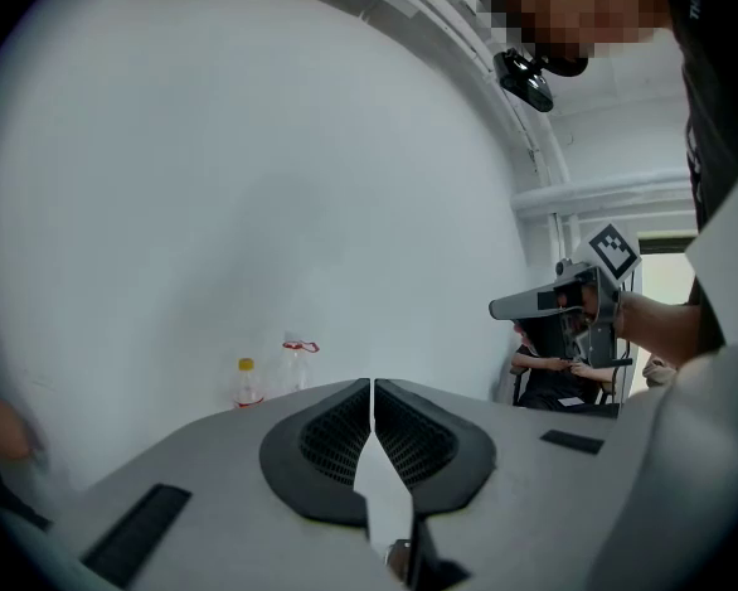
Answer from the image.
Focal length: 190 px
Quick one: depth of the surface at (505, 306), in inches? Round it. The distance between the lens and the surface at (505, 306) is 7 in.
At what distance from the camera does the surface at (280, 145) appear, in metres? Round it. The range from the camera to the surface at (280, 145) is 0.39 m.
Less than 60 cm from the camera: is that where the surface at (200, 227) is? Yes
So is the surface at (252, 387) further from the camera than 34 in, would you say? No
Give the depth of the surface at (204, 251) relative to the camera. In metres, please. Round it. The surface at (204, 251) appears at a camera distance of 0.32 m.
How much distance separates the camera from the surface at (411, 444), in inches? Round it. The range from the camera to the surface at (411, 444) is 3 in.
